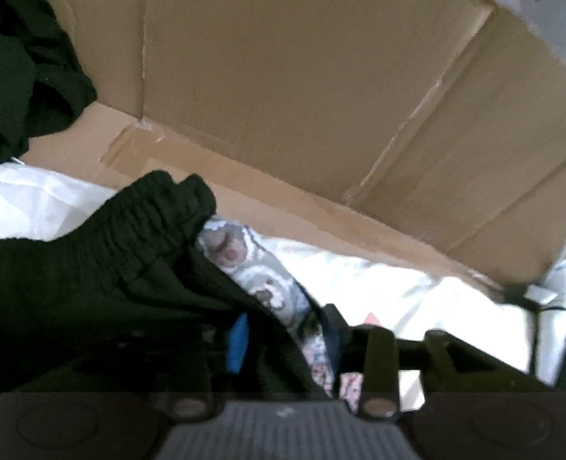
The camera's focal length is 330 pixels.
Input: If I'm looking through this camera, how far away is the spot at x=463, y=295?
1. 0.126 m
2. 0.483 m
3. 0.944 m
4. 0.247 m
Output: 4
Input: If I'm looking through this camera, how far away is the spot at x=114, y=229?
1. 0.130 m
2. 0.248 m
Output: 1
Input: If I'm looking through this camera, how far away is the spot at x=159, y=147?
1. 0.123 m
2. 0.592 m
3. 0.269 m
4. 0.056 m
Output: 3
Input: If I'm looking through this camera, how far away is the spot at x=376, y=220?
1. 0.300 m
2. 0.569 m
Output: 1
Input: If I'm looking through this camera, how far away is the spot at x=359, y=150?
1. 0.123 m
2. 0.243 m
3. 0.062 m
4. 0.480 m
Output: 2
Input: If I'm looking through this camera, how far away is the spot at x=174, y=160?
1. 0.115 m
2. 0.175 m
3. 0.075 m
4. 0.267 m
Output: 4
